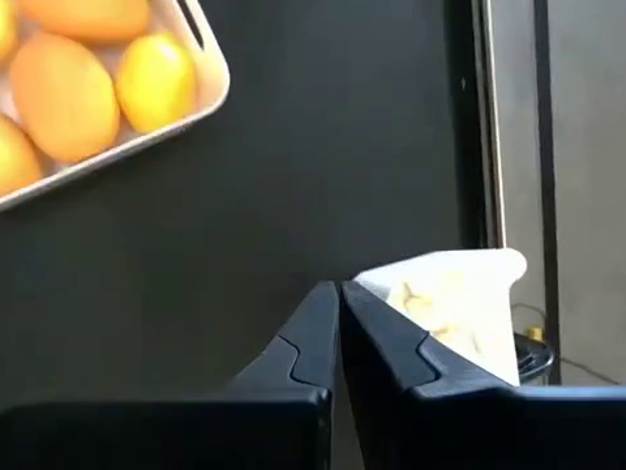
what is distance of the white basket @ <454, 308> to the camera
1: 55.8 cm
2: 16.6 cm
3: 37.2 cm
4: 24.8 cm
3: 37.2 cm
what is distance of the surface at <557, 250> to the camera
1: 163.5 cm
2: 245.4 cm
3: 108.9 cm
1: 163.5 cm
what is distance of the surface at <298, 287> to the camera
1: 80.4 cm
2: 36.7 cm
2: 36.7 cm
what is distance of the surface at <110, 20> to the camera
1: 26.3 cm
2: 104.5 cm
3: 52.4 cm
1: 26.3 cm
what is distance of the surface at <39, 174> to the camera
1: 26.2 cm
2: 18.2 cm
1: 26.2 cm
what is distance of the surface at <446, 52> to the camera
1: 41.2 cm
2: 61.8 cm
1: 41.2 cm
